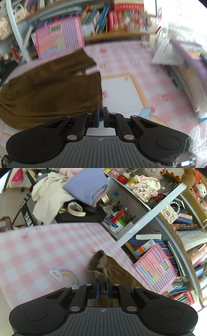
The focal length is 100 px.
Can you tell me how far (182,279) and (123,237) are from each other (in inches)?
23.65

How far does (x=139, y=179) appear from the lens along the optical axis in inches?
15.40

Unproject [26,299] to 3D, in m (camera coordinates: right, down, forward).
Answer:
(-0.152, 0.082, 0.129)

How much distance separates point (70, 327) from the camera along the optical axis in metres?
0.04

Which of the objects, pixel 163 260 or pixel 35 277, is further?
pixel 163 260

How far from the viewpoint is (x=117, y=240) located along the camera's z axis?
619mm

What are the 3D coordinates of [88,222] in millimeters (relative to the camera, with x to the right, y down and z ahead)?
(-84, -188, 493)

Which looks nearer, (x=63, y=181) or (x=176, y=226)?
(x=63, y=181)

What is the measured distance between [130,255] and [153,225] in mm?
353

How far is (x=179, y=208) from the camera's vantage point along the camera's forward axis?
39.3cm

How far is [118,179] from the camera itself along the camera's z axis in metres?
0.51

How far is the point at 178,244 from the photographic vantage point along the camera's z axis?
47.3 cm

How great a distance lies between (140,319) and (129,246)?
1.906 ft

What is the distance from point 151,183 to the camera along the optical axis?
0.39 metres

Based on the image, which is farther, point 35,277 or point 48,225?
point 48,225

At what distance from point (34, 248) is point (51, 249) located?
0.05 m

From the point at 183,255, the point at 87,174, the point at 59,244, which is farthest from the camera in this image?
the point at 183,255

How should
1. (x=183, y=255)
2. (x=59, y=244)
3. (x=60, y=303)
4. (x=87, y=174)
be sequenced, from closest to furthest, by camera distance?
1. (x=60, y=303)
2. (x=59, y=244)
3. (x=87, y=174)
4. (x=183, y=255)

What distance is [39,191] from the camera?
34.3 centimetres

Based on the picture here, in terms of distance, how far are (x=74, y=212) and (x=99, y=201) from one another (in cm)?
15.7

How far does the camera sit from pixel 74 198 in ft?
1.31

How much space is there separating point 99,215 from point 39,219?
0.34 metres

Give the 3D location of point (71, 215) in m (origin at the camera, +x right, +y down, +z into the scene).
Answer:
(-0.144, -0.186, 0.385)
